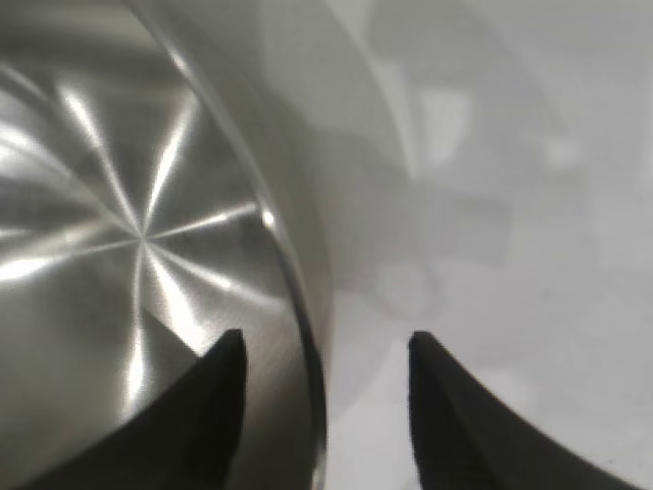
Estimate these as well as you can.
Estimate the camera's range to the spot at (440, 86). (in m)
0.183 m

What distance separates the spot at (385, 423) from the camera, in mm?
222 mm

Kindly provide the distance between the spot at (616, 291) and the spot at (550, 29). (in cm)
9.0 cm

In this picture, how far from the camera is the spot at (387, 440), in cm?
22.4 cm

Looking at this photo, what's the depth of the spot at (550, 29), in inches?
6.6 in

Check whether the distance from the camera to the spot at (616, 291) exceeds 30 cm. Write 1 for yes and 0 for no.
0

